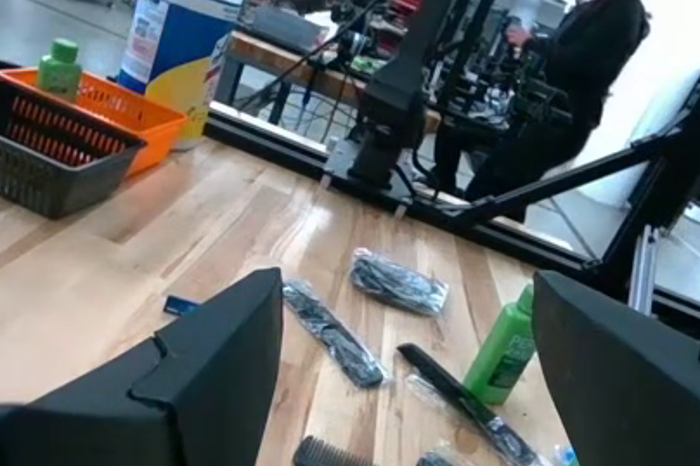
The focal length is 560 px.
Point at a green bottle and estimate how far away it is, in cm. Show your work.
Location: (59, 63)
Edges: (53, 92), (70, 42)
Apparent span = sqrt((70 - 53)**2 + (92 - 42)**2) = 53 px
Physical span ~ 5.0 cm
Distance from the camera = focal length * physical span / apparent span = 560 * 5.0 / 53 = 52.8 cm
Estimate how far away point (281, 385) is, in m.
0.368
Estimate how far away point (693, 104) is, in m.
0.708
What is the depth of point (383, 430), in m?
0.364
